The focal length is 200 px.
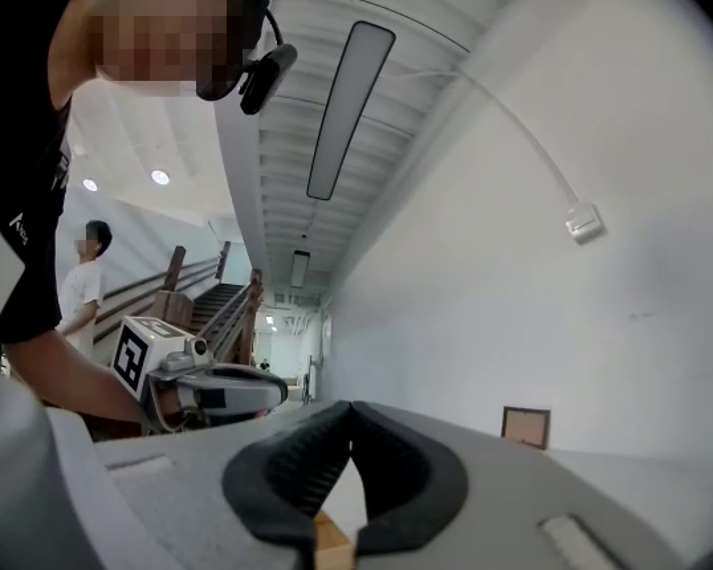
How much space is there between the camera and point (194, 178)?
8.217 ft

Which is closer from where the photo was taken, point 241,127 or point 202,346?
point 202,346

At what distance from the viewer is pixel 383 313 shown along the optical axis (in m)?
1.562

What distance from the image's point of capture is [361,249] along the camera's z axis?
7.807 feet

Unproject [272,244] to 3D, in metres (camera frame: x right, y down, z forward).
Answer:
(-1.300, -0.641, 2.944)

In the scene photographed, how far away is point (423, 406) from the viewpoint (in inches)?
35.73

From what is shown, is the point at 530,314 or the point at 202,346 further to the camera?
the point at 530,314

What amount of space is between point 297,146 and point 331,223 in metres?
1.101

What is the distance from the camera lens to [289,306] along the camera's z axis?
14.077ft

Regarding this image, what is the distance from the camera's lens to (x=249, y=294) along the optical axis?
293.0 cm

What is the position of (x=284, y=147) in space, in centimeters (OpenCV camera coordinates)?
(-61.9, -121.0, 151.9)

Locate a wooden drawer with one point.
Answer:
(333, 549)

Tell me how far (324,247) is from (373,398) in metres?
2.276

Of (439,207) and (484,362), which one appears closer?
(484,362)

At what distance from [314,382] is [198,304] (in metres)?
2.981

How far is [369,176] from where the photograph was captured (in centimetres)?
184.6

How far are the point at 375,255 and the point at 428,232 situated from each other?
80.2 cm

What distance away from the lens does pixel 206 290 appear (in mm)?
4025
